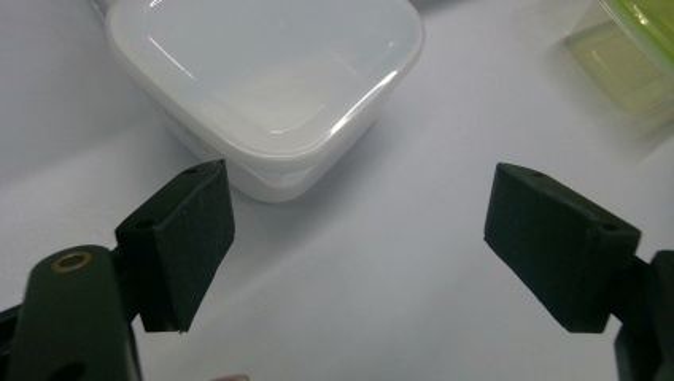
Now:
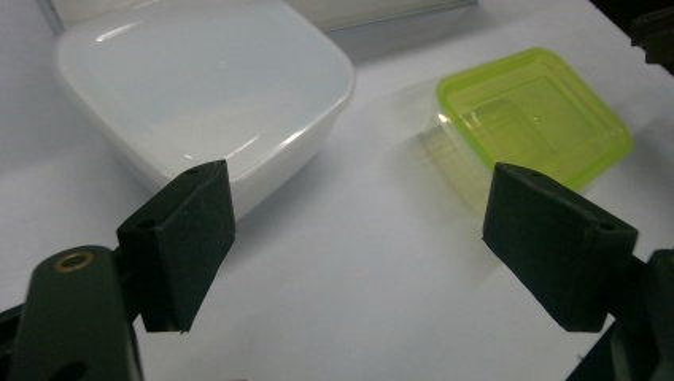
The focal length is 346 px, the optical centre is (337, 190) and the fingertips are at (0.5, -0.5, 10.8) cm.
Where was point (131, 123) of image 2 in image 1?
[192, 92]
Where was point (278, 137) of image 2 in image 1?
[344, 106]
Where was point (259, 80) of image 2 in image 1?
[318, 41]
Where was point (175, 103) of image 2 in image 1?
[235, 70]
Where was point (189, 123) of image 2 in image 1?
[252, 91]
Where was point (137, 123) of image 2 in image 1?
[199, 91]
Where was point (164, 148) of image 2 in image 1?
[230, 118]
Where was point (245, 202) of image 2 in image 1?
[307, 178]
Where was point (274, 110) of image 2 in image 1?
[336, 74]
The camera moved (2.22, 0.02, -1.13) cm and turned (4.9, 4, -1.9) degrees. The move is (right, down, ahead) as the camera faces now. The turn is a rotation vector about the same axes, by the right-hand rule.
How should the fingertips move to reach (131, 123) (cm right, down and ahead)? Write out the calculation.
Same point in image 1: (192, 92)
Lens distortion: small
With the camera's turn undone = (192, 92) rotated by (-4.9, -4, 1.9) degrees = (169, 116)
Disparity in x = 169 - 131 = 38 px
Pixels from centre = 169 - 337 = -168 px
Depth = (focal length · move right - pixels from centre · move ahead) / disparity = (346 · 2.22 - (-168) · (-1.13)) / 38 = (768.12 - 189.84) / 38 = 578.28 / 38 = 15.2 cm
Right of the camera = (x - centre x) · depth / focal length = (131 - 337) · 15.2 / 346 = -9.0 cm
Down from the camera = (y - centre y) · depth / focal length = (123 - 190) · 15.2 / 346 = -2.9 cm
Offset = (right, down, depth) - fingertips = (-9.0, -2.9, 15.2) - (0.5, -0.5, 10.8) = (-9.5, -2.4, 4.4) cm
Between the fingers? no
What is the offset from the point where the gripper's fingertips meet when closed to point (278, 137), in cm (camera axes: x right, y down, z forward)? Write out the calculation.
Same point in image 1: (344, 106)
Lens distortion: small
With the camera's turn undone = (344, 106) rotated by (-4.9, -4, 1.9) degrees = (322, 137)
Disparity in x = 322 - 278 = 44 px
Pixels from centre = 322 - 337 = -15 px
Depth = (focal length · move right - pixels from centre · move ahead) / disparity = (346 · 2.22 - (-15) · (-1.13)) / 44 = (768.12 - 16.95) / 44 = 751.17 / 44 = 17.1 cm
Right of the camera = (x - centre x) · depth / focal length = (278 - 337) · 17.1 / 346 = -2.9 cm
Down from the camera = (y - centre y) · depth / focal length = (137 - 190) · 17.1 / 346 = -2.6 cm
Offset = (right, down, depth) - fingertips = (-2.9, -2.6, 17.1) - (0.5, -0.5, 10.8) = (-3.4, -2.1, 6.3) cm
Between the fingers? no
